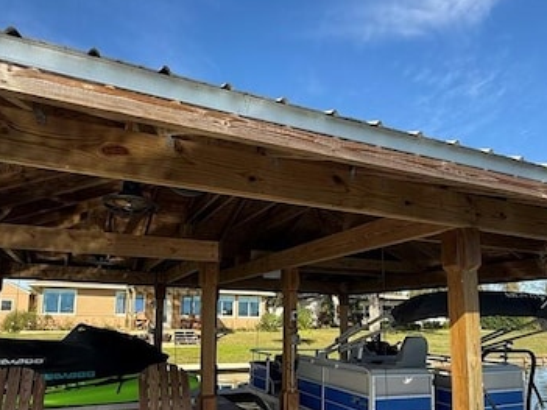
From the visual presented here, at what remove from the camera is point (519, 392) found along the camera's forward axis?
5.51 metres

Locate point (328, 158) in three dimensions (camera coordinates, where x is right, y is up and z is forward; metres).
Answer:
(0.25, 0.21, 2.20)

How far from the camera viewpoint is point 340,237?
4.18 m

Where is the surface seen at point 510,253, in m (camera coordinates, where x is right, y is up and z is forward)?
(3.30, -0.71, 6.53)

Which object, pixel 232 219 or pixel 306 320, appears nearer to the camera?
pixel 232 219

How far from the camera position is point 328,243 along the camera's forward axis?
4345mm

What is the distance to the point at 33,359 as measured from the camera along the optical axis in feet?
17.4

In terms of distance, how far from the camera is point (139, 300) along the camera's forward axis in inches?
928

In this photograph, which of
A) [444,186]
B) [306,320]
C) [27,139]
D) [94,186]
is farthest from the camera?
[306,320]

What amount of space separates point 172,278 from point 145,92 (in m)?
5.91

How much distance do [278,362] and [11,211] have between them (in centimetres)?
506

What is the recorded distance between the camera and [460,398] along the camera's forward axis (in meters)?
3.19

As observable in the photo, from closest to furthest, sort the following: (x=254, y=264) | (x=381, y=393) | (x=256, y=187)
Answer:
(x=256, y=187) → (x=381, y=393) → (x=254, y=264)

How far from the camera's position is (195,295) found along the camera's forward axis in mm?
22416

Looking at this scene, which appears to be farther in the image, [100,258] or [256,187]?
[100,258]

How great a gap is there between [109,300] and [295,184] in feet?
79.2

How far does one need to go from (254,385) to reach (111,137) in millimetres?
7097

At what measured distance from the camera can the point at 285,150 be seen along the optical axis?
6.94ft

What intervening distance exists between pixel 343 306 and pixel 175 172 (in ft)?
25.5

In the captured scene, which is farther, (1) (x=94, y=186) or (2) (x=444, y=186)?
(1) (x=94, y=186)

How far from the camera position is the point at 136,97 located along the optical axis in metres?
1.81

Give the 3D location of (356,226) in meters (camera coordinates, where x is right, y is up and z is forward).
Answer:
(0.76, -0.22, 4.29)

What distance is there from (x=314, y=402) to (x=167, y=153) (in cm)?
502
